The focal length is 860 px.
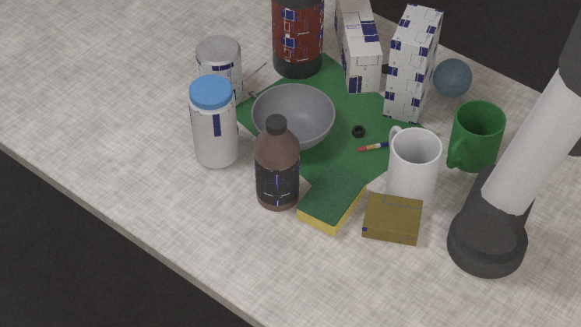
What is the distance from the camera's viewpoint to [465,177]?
4.439 feet

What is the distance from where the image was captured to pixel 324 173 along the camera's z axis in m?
1.316

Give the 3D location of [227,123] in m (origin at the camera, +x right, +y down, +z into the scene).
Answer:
(-0.095, -0.061, 1.293)

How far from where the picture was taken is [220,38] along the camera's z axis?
55.14 inches

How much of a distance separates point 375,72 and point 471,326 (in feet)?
1.547

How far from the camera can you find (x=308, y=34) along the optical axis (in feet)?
4.667

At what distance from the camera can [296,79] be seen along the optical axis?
58.88 inches

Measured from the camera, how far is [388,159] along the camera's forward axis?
1376 mm

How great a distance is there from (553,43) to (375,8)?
0.533 meters

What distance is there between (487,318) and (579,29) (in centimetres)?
46.0

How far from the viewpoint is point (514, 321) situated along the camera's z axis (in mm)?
1184

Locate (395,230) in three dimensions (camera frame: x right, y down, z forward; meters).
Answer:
(0.153, 0.099, 1.251)

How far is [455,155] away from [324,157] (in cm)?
20.8

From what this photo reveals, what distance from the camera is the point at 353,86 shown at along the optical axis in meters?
1.457

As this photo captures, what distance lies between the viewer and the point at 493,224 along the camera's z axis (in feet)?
3.755

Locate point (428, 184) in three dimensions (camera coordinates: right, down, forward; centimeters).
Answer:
(20.6, 3.1, 127.5)

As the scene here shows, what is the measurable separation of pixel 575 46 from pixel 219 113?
0.555 meters
